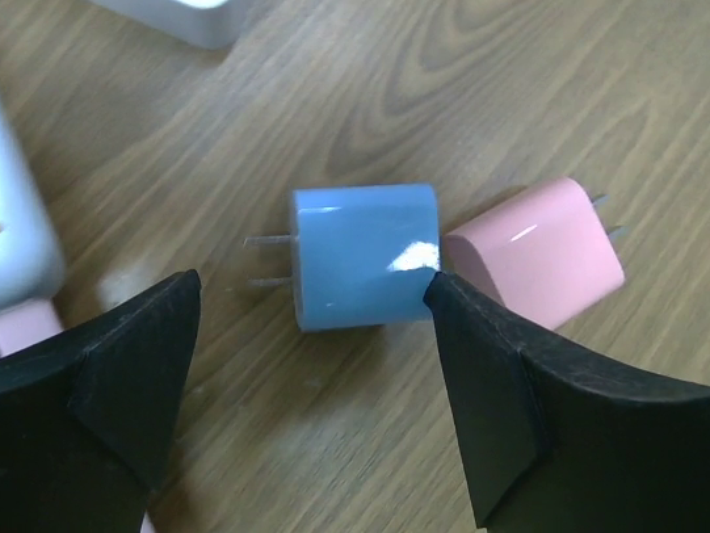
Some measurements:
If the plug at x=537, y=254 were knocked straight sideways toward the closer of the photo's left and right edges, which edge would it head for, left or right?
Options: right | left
right
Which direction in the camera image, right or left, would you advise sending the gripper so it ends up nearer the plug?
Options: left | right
right
